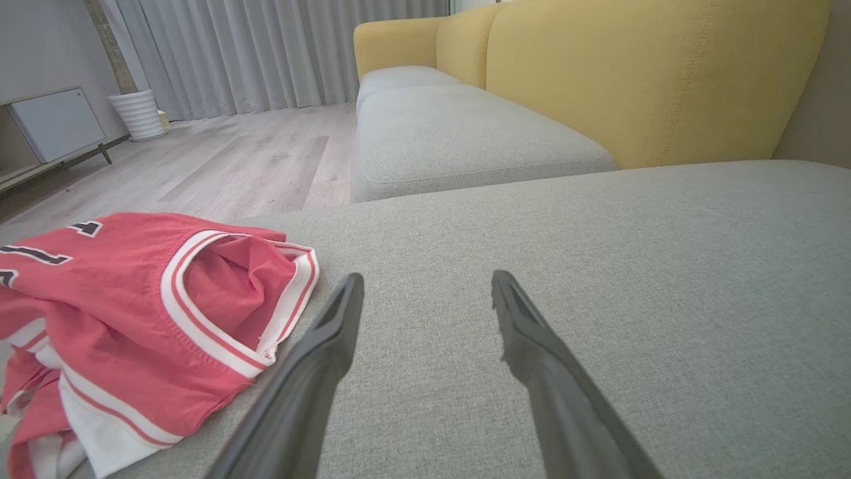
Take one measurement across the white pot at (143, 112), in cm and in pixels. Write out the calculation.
Actual span: about 27.5 cm
Edge pixels: (123, 120), (157, 108)
Span in the image = sqrt((157 - 123)^2 + (120 - 108)^2) = 36 px
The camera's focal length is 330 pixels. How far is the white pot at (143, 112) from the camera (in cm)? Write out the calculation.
Distance from the camera = focal length * actual span / span in the image = 330 * 27.5 / 36 = 252.1 cm
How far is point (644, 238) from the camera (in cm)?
31.3
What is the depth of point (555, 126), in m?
0.796
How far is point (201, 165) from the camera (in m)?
1.932
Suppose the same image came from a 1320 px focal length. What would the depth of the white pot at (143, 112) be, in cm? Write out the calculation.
Distance from the camera = focal length * actual span / span in the image = 1320 * 27.5 / 36 = 1008.3 cm
